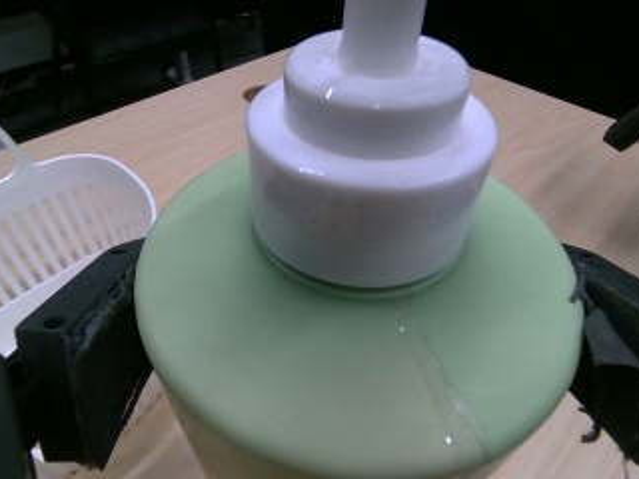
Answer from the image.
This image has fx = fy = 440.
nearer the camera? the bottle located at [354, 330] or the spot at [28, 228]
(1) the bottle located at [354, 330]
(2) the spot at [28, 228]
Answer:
1
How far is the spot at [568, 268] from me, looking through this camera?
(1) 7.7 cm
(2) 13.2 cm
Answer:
1
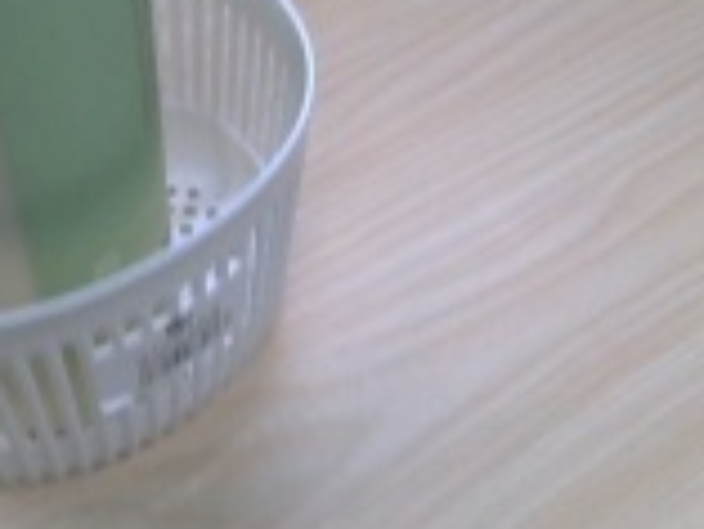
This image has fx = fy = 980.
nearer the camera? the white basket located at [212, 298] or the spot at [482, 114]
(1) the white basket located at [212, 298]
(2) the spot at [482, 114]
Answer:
1
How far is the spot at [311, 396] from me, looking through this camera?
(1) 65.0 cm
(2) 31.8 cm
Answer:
2
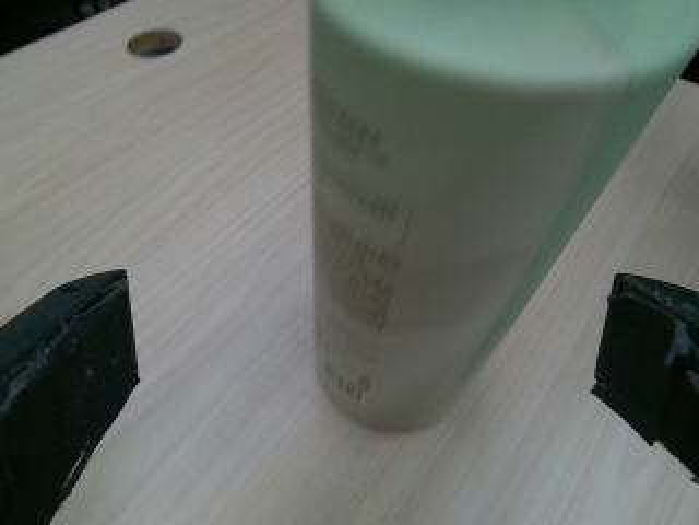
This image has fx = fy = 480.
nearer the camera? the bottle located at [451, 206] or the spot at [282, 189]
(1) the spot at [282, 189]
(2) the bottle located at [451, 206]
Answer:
2
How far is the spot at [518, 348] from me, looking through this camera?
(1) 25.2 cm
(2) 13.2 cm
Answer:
1
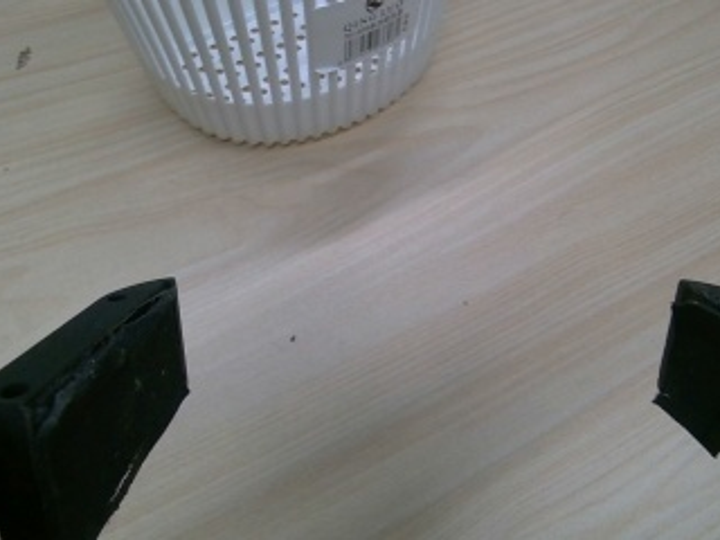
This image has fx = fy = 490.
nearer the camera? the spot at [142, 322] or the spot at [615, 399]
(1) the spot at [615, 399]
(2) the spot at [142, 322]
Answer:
2
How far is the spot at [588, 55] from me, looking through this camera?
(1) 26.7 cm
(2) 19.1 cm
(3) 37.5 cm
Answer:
1
